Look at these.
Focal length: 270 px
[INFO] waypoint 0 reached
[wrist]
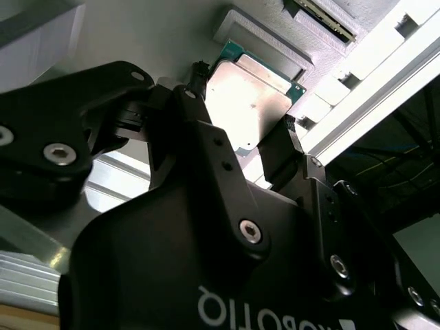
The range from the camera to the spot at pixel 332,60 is 16.6 cm.
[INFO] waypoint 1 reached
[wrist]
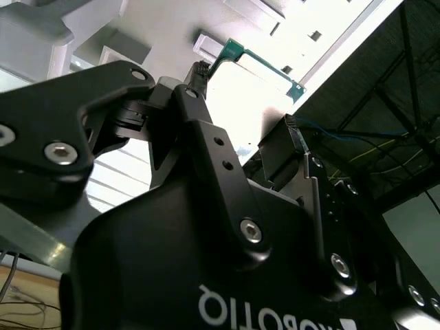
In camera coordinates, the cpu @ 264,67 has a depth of 14.4 cm.
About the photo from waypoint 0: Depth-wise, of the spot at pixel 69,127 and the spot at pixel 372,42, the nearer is the spot at pixel 69,127.
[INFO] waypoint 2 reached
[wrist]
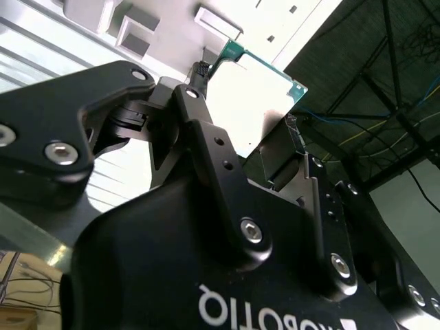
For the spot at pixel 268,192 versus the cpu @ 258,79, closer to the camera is the spot at pixel 268,192.
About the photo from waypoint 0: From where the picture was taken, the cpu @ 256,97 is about 14.7 cm away.
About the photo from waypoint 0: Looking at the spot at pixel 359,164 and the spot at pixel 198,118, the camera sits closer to the spot at pixel 198,118.
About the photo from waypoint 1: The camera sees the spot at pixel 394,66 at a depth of 106.9 cm.
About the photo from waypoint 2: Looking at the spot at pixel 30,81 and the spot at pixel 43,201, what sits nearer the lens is the spot at pixel 43,201.
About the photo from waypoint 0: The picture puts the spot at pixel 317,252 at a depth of 7.9 cm.
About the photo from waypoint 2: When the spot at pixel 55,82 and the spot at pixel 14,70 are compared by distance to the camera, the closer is the spot at pixel 55,82.
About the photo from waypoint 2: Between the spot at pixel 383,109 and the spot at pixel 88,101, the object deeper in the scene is the spot at pixel 383,109.
